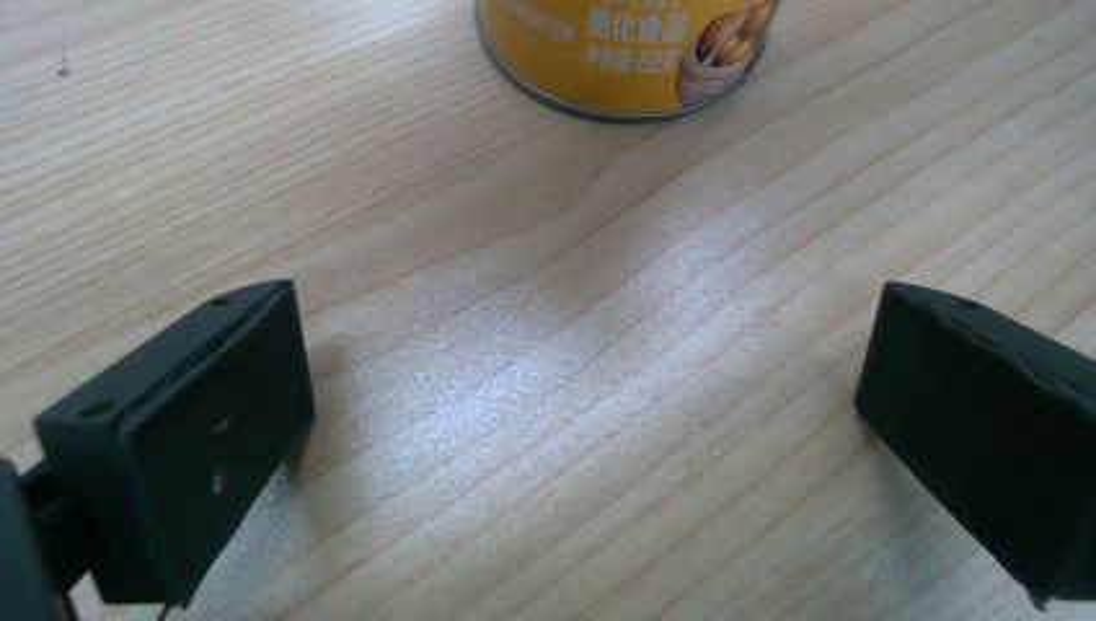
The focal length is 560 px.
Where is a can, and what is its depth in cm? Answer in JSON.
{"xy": [626, 60], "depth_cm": 10.7}
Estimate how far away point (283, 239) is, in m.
0.109
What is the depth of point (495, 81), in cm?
12.5
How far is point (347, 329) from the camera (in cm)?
10.2
